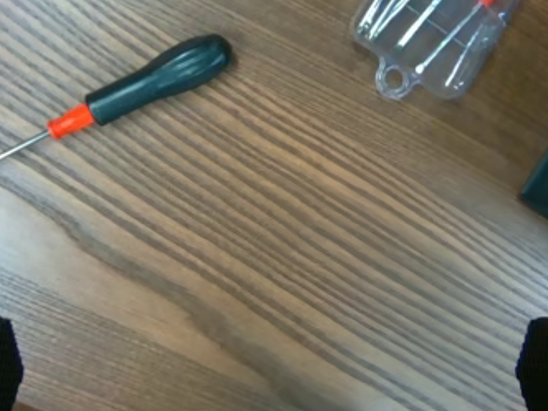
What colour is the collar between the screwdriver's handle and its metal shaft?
Bright orange-red
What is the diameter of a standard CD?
12 centimetres
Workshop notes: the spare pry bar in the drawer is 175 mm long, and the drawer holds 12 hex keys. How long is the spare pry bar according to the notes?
The spare pry bar is 175 mm long.
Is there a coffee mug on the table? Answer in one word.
No
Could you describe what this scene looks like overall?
A screwdriver with a dark handle lies on a brown wood-grain surface at the upper left. A clear plastic case holding thin metal pieces is at the upper right, and part of a dark object shows at the right edge. Black gripper tips are visible at the lower left and lower right.
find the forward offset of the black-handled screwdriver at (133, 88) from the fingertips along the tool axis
Something like 18.0 cm.
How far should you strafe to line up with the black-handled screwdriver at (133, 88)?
Close to 6.9 cm to the left.
